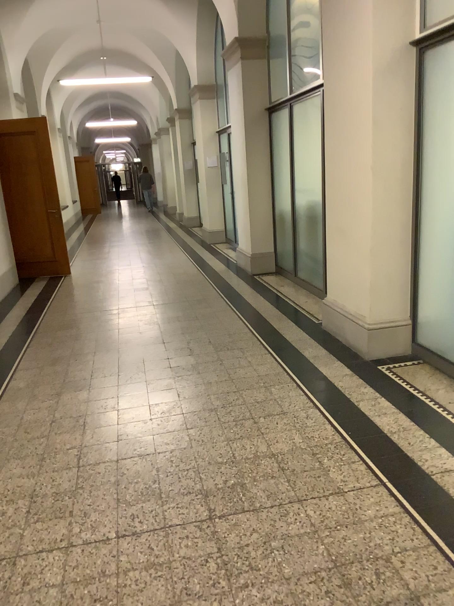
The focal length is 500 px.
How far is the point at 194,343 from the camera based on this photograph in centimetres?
438

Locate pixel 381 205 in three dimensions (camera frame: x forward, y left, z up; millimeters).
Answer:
(3555, -1078, 671)

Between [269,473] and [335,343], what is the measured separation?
1.93m

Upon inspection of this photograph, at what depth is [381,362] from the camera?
3.74 meters

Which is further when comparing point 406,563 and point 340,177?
point 340,177

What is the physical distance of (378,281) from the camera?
12.1 ft

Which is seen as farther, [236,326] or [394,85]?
[236,326]

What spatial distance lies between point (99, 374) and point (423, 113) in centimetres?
300

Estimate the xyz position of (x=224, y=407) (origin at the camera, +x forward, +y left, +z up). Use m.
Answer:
(3.19, 0.02, -0.67)

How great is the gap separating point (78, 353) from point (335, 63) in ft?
10.1

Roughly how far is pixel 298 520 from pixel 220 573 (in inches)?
16.5

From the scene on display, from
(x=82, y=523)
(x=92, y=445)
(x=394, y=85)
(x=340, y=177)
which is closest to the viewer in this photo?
(x=82, y=523)

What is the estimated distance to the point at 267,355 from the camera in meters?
4.01

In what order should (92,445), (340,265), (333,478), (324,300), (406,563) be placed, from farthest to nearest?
(324,300), (340,265), (92,445), (333,478), (406,563)

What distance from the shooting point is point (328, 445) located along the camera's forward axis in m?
2.68

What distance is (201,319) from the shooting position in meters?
4.98

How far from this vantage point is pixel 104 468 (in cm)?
260

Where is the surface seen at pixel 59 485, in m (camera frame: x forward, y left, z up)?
(2.49, 0.84, -0.91)

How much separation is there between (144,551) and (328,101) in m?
3.25

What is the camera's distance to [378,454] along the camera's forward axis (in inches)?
100

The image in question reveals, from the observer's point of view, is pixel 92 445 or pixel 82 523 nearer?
pixel 82 523

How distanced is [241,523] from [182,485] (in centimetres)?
40

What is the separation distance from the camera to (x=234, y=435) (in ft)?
9.31
